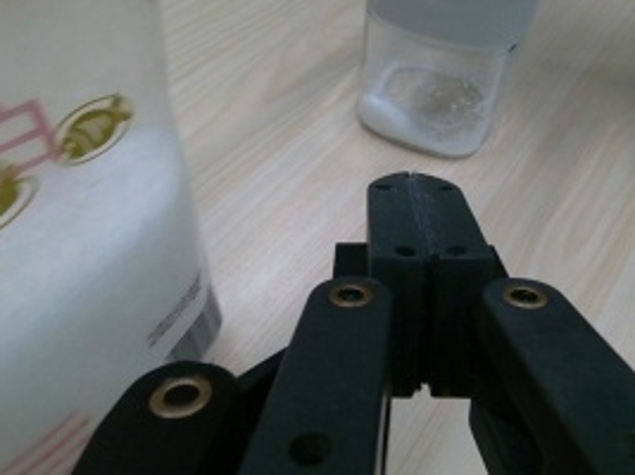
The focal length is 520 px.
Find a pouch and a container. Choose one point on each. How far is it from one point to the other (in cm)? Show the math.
Pouch: at (15, 229), depth ~ 8.6 cm
Container: at (455, 51), depth ~ 22.3 cm
Offset across the image ~ 12.1 cm
Depth offset = 22.3 - 8.6 = 13.7 cm
Distance = sqrt(offset across the image**2 + depth offset**2) = sqrt(12.1**2 + 13.7**2) = 18.3 cm
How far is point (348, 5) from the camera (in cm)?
36.0
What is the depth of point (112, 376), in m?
0.118
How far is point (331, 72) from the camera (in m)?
0.310
